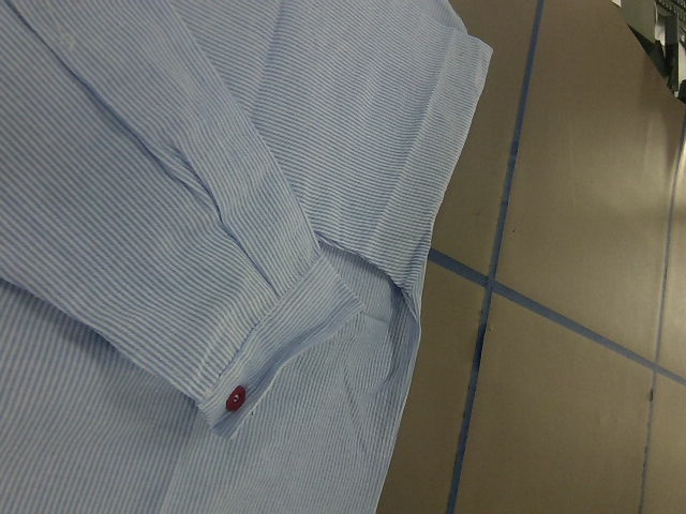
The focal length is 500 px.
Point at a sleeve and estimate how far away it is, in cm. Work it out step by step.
Pixel: (153, 220)
Edges: (22, 287), (252, 126)
Span in pixels = sqrt((252 - 22)^2 + (287 - 126)^2) = 281 px
Physical span: about 13.8 cm
Distance = focal length * physical span / span in pixels = 500 * 13.8 / 281 = 24.6 cm
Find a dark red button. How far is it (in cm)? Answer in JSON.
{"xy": [234, 401], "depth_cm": 25.9}
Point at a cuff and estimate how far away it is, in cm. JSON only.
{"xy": [311, 313], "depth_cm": 29.3}
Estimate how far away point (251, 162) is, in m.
0.276
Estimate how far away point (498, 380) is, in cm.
43.8
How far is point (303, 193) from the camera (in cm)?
30.1
